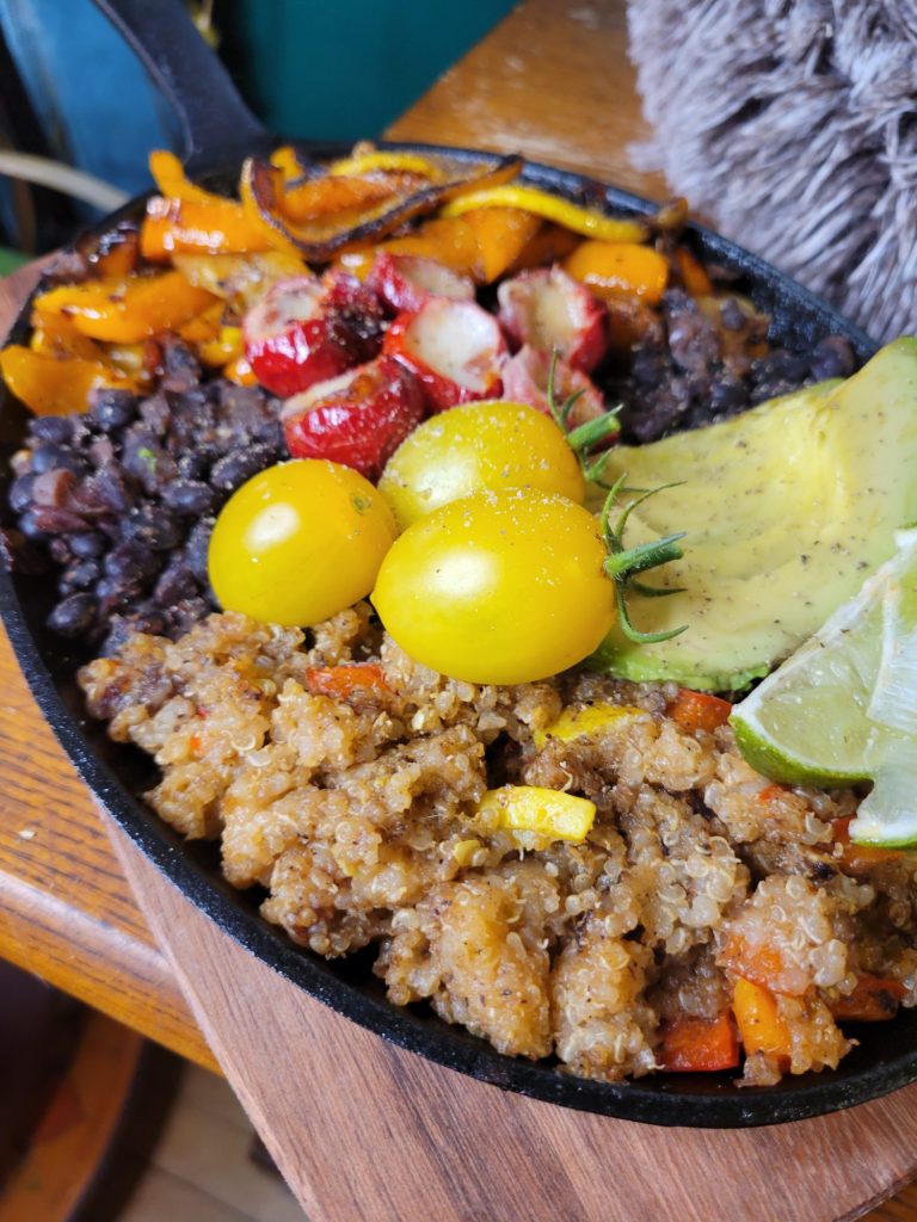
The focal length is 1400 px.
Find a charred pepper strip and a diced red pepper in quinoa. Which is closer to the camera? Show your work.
Charred pepper strip: pixel (367, 220), depth: about 25.8 cm
Diced red pepper in quinoa: pixel (700, 1045), depth: about 18.1 cm
Comparison: 18.1 < 25.8
Closer: diced red pepper in quinoa
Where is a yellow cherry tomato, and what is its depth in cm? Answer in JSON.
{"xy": [499, 587], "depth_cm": 19.1}
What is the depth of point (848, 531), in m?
0.210
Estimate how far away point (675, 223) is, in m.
0.268
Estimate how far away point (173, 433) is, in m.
0.234
